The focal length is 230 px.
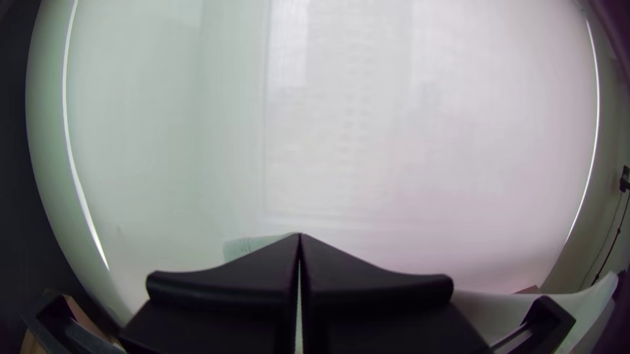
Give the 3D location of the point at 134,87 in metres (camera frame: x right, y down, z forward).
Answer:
(-0.351, -0.195, 0.353)

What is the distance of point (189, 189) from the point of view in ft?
1.371

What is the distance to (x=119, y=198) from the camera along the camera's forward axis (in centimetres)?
45.1

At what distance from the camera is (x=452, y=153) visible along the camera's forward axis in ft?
1.158

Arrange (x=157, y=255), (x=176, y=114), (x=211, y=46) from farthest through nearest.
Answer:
(x=157, y=255), (x=176, y=114), (x=211, y=46)

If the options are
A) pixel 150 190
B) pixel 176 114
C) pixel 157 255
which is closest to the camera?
pixel 176 114

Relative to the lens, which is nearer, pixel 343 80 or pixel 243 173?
pixel 343 80

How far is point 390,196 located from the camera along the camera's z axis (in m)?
0.392

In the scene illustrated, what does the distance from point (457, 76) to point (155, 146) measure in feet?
1.962

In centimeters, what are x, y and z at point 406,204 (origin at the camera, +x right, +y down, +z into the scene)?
(19.9, 4.6, 39.5)

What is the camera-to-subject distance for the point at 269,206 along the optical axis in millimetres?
416

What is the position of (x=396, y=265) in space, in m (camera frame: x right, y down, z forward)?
(0.209, 0.189, 0.444)

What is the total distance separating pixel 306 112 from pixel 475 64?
342 millimetres

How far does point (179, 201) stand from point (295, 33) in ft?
1.294

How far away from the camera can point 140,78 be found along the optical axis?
346 millimetres

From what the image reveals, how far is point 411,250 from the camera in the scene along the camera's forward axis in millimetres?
430

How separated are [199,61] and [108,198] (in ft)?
1.497

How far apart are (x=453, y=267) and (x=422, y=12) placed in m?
0.566

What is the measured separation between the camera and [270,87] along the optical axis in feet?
1.128

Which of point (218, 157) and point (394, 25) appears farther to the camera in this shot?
point (218, 157)

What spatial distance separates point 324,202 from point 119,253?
2.177 ft

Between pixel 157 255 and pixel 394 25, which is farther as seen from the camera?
pixel 157 255

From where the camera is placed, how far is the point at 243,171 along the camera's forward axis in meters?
0.397
